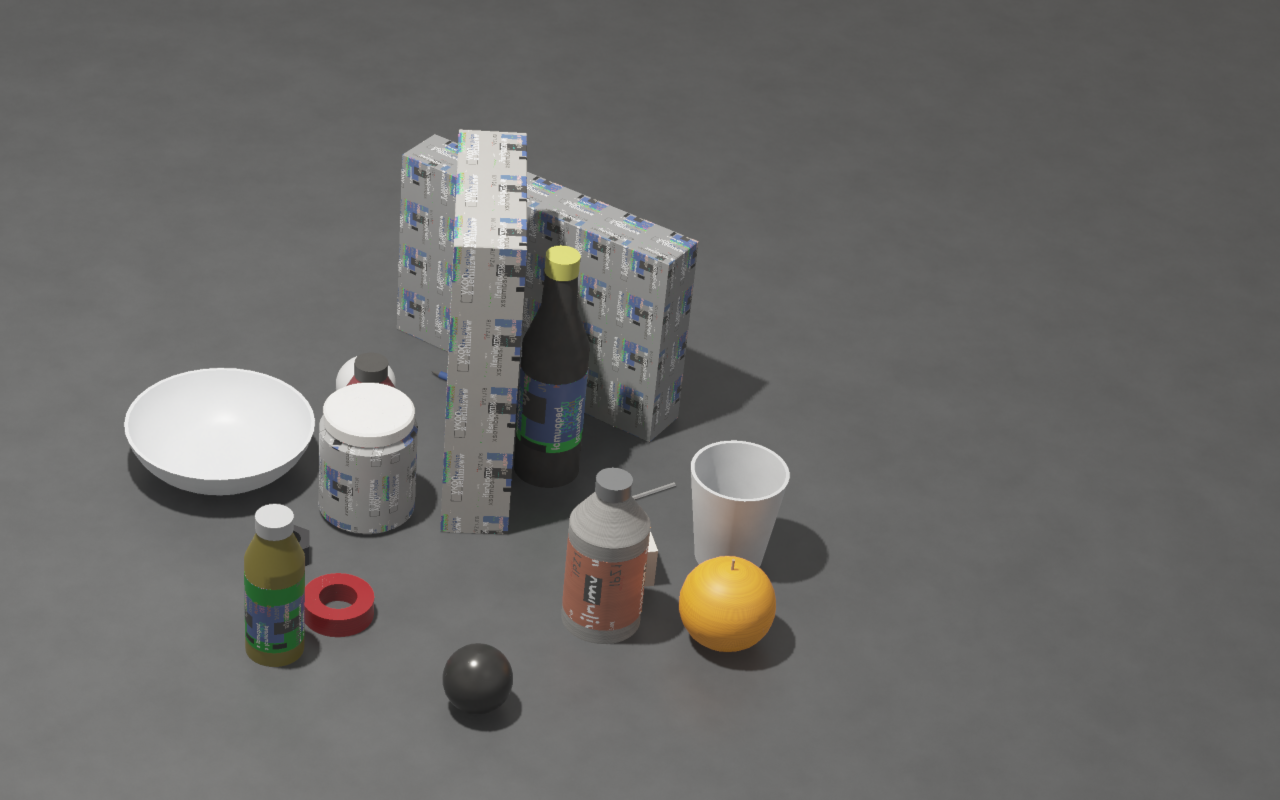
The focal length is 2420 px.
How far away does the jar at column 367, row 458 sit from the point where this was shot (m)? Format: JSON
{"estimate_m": 2.06}
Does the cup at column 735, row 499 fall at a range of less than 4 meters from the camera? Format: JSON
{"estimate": true}
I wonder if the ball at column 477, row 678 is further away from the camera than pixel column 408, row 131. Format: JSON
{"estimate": false}
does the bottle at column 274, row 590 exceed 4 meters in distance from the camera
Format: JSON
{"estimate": false}
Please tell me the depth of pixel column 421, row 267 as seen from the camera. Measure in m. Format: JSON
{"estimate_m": 2.32}
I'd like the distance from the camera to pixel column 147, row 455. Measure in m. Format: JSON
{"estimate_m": 2.15}
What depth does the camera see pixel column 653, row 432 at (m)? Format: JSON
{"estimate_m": 2.26}
